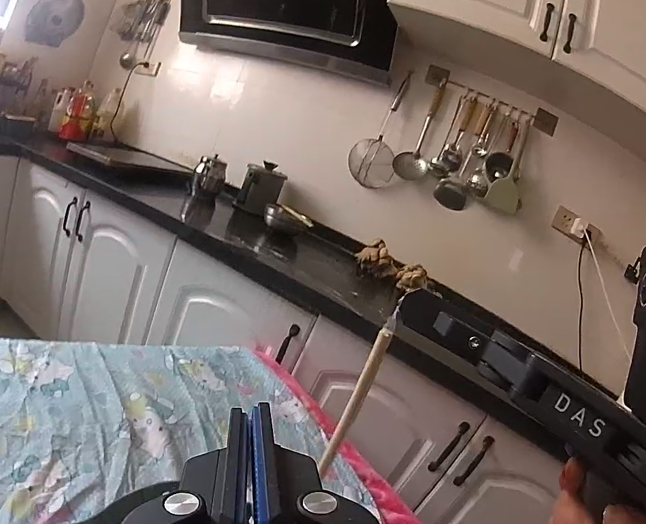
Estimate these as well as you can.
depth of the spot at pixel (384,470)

About 0.79m.

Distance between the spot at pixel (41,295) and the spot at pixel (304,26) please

About 1.28m.

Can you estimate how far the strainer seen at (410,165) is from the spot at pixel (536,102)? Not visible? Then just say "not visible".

About 0.49m.

